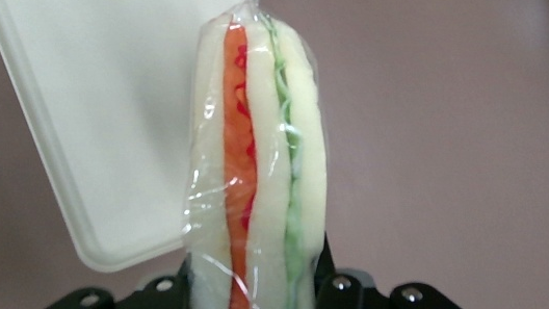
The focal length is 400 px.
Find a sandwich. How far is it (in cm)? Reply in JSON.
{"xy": [255, 212], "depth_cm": 14.1}
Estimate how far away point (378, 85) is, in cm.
46.1
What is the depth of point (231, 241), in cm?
13.7
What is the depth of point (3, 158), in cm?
42.2
